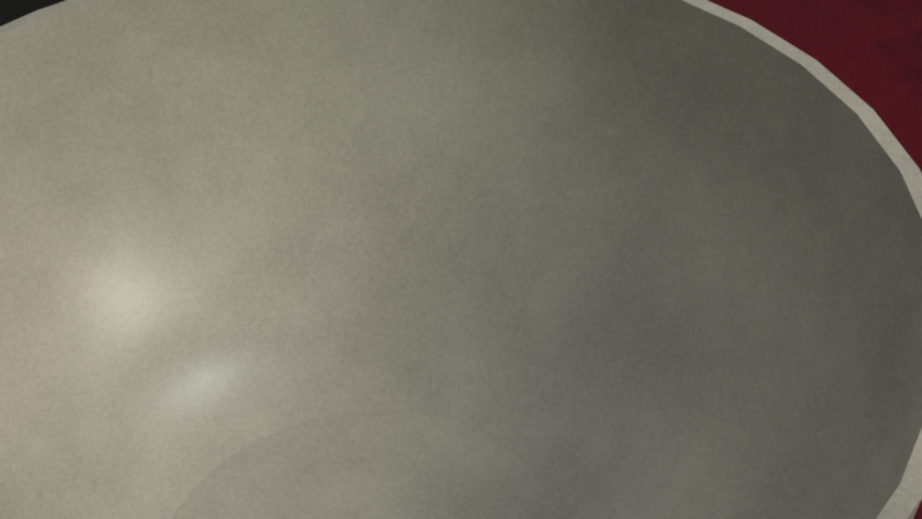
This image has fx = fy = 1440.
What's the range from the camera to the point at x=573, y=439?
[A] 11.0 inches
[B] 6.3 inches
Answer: [A] 11.0 inches
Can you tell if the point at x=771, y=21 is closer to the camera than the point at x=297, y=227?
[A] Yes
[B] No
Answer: [B] No
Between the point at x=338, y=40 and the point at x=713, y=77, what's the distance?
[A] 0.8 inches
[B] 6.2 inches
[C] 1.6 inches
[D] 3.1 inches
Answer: [D] 3.1 inches
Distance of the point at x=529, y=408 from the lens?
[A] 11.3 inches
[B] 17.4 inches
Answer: [A] 11.3 inches
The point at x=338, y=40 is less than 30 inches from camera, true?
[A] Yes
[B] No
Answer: [A] Yes
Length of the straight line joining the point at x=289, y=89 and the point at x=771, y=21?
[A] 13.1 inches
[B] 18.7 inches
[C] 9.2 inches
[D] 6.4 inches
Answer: [D] 6.4 inches
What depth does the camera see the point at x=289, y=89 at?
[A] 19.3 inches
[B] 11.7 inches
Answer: [B] 11.7 inches
